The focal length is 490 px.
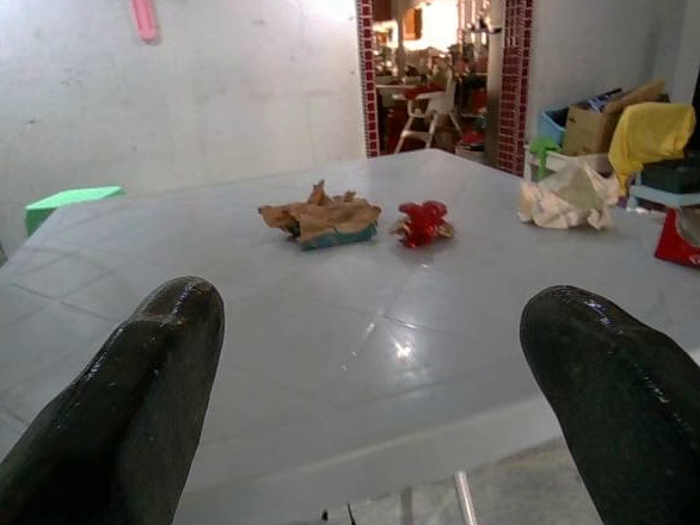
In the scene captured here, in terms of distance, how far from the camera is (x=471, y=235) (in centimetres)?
57.4

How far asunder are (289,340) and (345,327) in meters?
0.05

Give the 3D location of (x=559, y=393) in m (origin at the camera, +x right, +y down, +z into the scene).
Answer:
(0.039, 0.024, 0.090)

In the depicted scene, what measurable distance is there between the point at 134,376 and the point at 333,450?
227 mm

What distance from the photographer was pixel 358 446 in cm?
27.1

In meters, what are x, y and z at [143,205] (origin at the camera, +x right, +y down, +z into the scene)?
(-0.370, -0.102, 0.866)

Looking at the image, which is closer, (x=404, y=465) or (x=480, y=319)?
(x=404, y=465)

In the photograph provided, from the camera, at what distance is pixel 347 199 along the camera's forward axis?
2.213 feet

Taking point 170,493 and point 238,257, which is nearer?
point 170,493

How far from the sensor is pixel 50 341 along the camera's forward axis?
413 millimetres

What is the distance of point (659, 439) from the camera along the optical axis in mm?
64

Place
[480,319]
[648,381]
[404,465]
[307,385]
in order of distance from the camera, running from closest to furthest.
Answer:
[648,381], [404,465], [307,385], [480,319]

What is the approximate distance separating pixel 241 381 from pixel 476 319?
7.45 inches

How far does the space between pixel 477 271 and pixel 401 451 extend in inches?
9.73

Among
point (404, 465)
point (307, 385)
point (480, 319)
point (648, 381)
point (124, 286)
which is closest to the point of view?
point (648, 381)

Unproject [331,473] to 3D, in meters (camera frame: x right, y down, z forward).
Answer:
(-0.010, 0.114, 0.262)

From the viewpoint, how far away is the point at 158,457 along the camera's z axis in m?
0.07

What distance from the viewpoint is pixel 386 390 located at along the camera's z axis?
0.32 meters

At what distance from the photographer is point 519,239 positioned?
0.56 m

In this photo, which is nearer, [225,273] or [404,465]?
[404,465]

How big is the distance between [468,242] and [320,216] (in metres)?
0.19

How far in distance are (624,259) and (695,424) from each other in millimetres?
480

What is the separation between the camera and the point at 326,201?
0.68m
